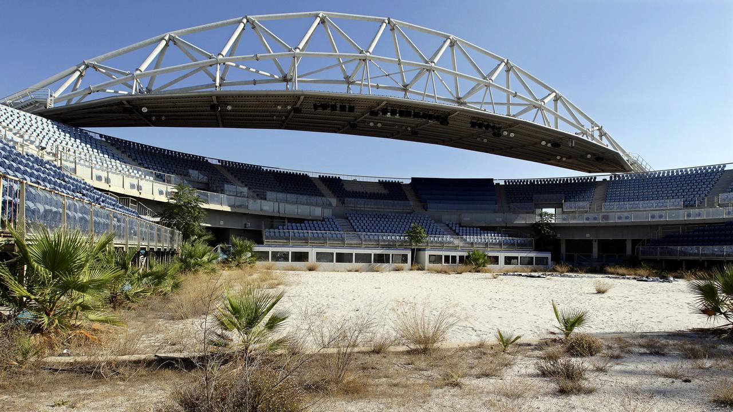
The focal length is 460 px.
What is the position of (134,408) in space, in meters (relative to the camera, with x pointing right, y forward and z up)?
(-2.49, 4.89, -2.18)

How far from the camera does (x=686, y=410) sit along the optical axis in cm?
527

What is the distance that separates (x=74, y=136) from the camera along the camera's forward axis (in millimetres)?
30578

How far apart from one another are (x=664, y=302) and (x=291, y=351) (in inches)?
562

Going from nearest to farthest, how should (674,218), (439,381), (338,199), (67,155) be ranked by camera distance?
(439,381) → (67,155) → (674,218) → (338,199)

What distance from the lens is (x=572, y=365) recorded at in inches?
258

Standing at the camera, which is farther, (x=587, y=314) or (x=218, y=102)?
(x=218, y=102)

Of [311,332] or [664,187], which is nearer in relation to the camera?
[311,332]

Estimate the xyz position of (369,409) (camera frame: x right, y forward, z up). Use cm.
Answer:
(3, 528, -236)

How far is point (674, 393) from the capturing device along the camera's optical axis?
5906mm

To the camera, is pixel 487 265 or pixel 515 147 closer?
pixel 487 265

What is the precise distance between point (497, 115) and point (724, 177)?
72.9ft

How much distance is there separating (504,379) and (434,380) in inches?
40.7

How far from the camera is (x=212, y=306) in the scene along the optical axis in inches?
445

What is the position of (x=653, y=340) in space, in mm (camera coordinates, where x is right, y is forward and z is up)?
(5683, 9008, -2657)

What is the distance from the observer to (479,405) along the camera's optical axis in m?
5.44

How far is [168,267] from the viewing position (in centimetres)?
1245

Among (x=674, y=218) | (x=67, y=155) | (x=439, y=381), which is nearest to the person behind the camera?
(x=439, y=381)

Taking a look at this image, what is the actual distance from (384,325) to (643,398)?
5.31 meters

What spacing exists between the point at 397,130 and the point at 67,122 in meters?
27.5

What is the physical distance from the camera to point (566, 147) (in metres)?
45.0

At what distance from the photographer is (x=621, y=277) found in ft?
91.6

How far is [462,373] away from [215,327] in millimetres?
4301
